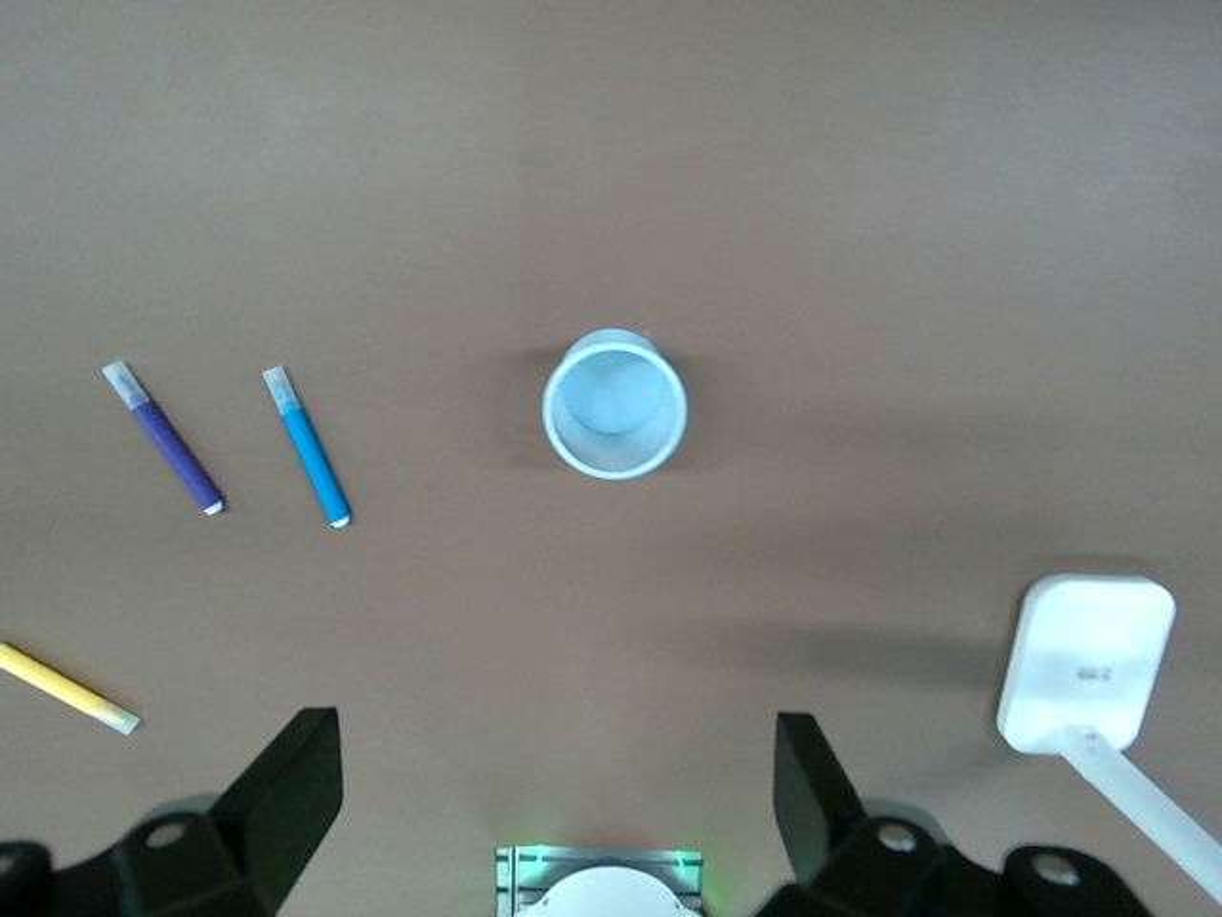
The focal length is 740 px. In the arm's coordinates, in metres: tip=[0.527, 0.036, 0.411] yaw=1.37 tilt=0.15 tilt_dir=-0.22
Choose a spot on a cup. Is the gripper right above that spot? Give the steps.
Cup: at (613, 396)
Where the gripper would land: (596, 394)
Gap right in the picture: about 0.014 m
Gap up in the picture: about -0.001 m
Picture right, in the arm's axes = (cos(yaw), sin(yaw)) = (cos(1.37), sin(1.37)) = (0.199, 0.980)
Picture up, in the arm's axes = (-sin(yaw), cos(yaw)) = (-0.980, 0.199)
Move = gap right * picture right + gap up * picture up = 0.014 * (0.199, 0.980) + (-0.001) * (-0.980, 0.199) = (0.004, 0.014) m
New position = tip + move = (0.527, 0.036) + (0.004, 0.014) = (0.531, 0.050) m
Distance to move = sqrt(0.004^2 + 0.014^2) = 0.015 m
Lined up (within 0.02 m)? 0.015 < 0.02, so yes
